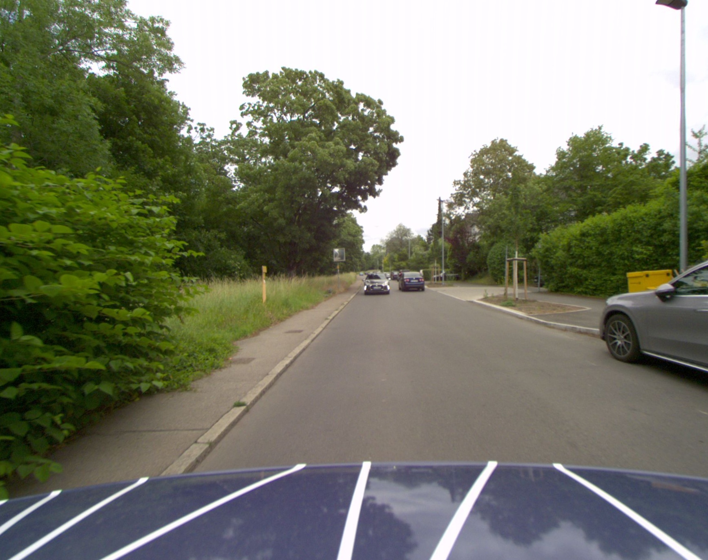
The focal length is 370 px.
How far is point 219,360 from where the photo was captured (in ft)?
21.8

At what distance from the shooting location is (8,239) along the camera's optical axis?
257 cm

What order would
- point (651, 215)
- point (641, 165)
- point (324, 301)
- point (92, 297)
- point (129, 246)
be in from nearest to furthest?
point (92, 297)
point (129, 246)
point (651, 215)
point (324, 301)
point (641, 165)

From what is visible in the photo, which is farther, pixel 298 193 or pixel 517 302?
pixel 298 193

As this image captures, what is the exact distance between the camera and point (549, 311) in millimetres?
13147

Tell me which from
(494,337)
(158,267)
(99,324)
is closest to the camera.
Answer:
(99,324)

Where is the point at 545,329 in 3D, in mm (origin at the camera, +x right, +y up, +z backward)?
(4988, -1280, -9441)

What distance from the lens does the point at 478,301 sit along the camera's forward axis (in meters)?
17.6

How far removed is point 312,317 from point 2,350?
1056 centimetres

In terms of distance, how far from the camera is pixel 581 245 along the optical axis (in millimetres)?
17370

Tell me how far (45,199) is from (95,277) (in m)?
0.70

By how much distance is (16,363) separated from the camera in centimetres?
275

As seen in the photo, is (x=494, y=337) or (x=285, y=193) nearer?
(x=494, y=337)

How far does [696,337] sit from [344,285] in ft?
97.2

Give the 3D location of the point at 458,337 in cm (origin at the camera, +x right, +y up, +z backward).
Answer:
(257, -139, -891)

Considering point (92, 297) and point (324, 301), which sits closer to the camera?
point (92, 297)

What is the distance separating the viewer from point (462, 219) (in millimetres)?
39884

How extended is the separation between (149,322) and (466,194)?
40686 mm

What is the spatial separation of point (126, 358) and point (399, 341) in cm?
617

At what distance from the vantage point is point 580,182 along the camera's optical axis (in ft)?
92.7

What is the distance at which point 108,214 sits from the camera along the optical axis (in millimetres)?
3650

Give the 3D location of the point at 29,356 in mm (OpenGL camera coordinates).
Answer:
(-2378, -560, -2842)

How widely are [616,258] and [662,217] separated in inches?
111
